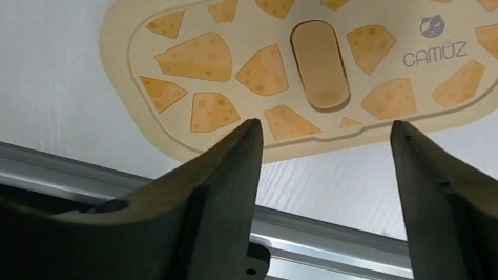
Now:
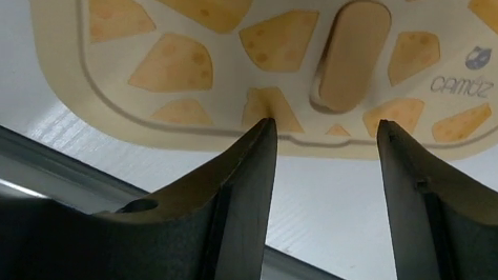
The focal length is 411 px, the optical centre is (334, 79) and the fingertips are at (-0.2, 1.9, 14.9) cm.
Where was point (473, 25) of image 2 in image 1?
[405, 4]
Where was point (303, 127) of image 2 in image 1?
[319, 128]
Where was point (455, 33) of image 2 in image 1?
[394, 15]
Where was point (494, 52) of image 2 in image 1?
[443, 15]
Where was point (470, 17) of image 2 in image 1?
out of view
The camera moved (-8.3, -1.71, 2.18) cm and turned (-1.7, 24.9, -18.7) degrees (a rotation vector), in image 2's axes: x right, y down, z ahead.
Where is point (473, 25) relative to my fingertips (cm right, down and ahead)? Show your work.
Same point in image 1: (405, 4)
Lens distortion: small
With the camera's turn undone = (405, 4) rotated by (1.7, -24.9, 18.7) degrees = (249, -12)
Shift in x = 249 − 473 = -224 px
Pixels from centre = 249 − 334 = -85 px
Depth = (focal length × move right − pixels from centre × move ahead) ÷ shift = (411 × (-8.3) − (-85) × 2.18) ÷ (-224) = (-3411.3 − (-185.3)) ÷ (-224) = -3226 ÷ (-224) = 14.4 cm
Right of the camera = (x − centre x) × depth ÷ focal length = (473 − 334) × 14.4 ÷ 411 = 4.9 cm
Down from the camera = (y − centre y) × depth ÷ focal length = (25 − 79) × 14.4 ÷ 411 = -1.9 cm
From the fingertips = (right, down, depth) − fingertips = (4.9, -1.9, 14.4) − (-0.2, 1.9, 14.9) = (5.1, -3.8, -0.5) cm
Between the fingers? no
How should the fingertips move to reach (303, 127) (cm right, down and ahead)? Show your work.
Same point in image 1: (319, 128)
Lens distortion: small
With the camera's turn undone = (319, 128) rotated by (1.7, -24.9, 18.7) degrees = (113, 81)
Shift in x = 113 − 303 = -190 px
Pixels from centre = 113 − 334 = -221 px
Depth = (focal length × move right − pixels from centre × move ahead) ÷ shift = (411 × (-8.3) − (-221) × 2.18) ÷ (-190) = (-3411.3 − (-481.78)) ÷ (-190) = -2929.52 ÷ (-190) = 15.4 cm
Right of the camera = (x − centre x) × depth ÷ focal length = (303 − 334) × 15.4 ÷ 411 = -1.2 cm
Down from the camera = (y − centre y) × depth ÷ focal length = (127 − 79) × 15.4 ÷ 411 = 1.8 cm
From the fingertips = (right, down, depth) − fingertips = (-1.2, 1.8, 15.4) − (-0.2, 1.9, 14.9) = (-1.0, -0.1, 0.5) cm
Between the fingers? yes
